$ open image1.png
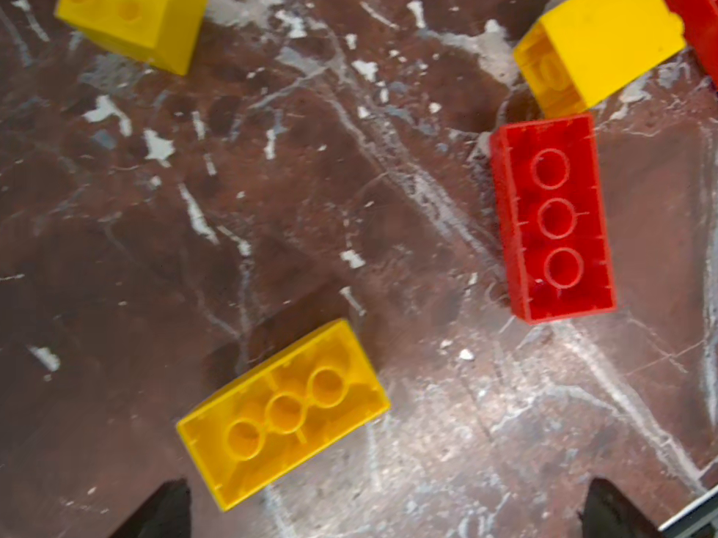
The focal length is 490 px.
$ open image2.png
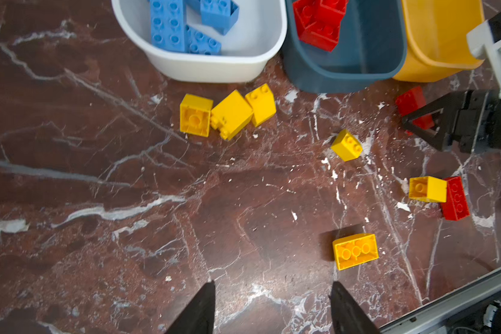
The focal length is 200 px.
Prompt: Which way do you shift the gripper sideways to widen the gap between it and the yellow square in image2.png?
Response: left

